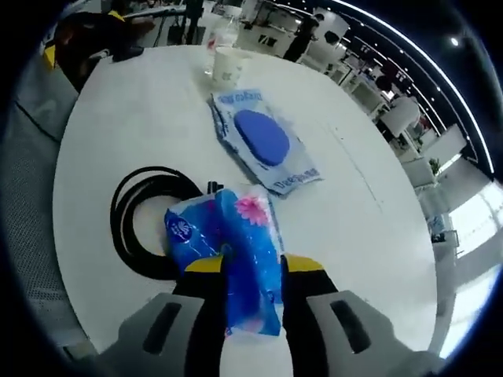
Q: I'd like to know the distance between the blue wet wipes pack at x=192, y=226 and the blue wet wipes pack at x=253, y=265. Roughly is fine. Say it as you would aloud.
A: fifty-six millimetres
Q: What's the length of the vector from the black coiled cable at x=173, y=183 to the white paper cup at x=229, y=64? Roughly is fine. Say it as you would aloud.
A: two hundred thirty-two millimetres
